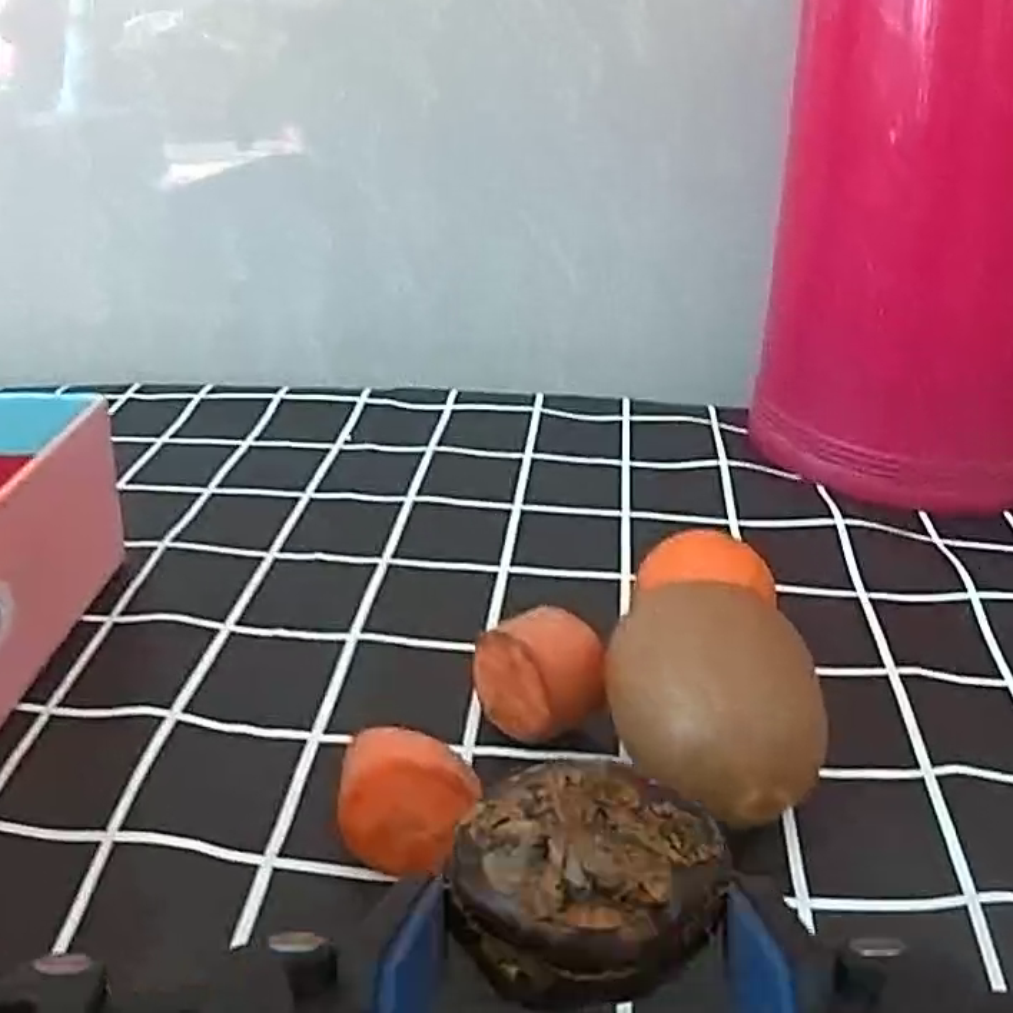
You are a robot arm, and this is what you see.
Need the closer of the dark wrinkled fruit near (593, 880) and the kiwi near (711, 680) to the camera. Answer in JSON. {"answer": "dark wrinkled fruit"}
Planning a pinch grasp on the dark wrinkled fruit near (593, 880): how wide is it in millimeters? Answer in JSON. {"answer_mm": 34}
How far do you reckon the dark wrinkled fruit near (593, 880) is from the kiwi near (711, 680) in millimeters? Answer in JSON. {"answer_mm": 103}
